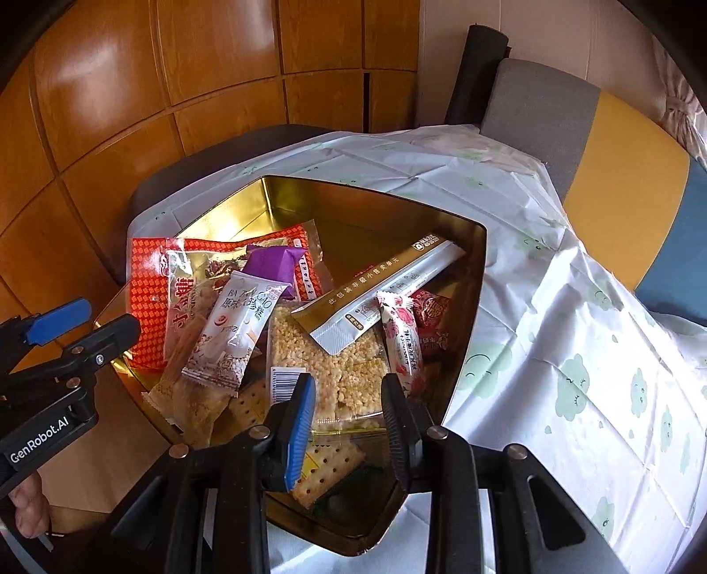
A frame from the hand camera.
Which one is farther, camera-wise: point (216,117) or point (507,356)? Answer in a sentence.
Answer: Between point (216,117) and point (507,356), the object deeper in the scene is point (216,117).
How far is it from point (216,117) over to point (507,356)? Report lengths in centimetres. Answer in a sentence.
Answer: Measured in 3D, the distance from point (216,117) to point (507,356) is 93.0 centimetres.
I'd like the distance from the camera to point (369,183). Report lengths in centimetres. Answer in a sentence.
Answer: Along the camera's viewing axis, point (369,183) is 38.4 centimetres out.
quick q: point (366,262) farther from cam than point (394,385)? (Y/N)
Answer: Y
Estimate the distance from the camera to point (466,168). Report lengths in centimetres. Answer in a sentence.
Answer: From the viewpoint of this photo, point (466,168) is 41.8 centimetres away.
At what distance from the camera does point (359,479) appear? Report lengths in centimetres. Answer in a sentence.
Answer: The camera's distance to point (359,479) comes out to 14.4 centimetres.
